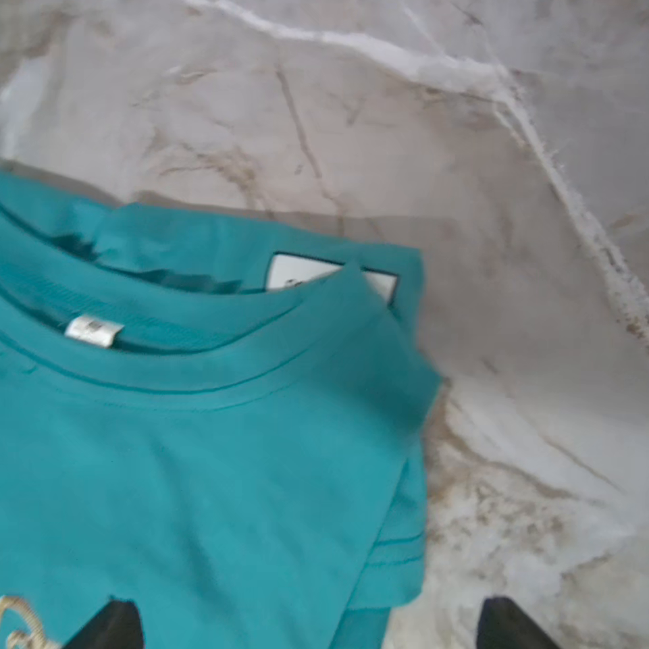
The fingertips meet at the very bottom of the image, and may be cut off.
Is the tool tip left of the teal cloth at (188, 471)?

no

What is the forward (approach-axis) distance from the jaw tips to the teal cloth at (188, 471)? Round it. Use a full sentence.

Looking down the gripper's axis, the fingertips are behind the teal cloth at (188, 471) by 7 centimeters.

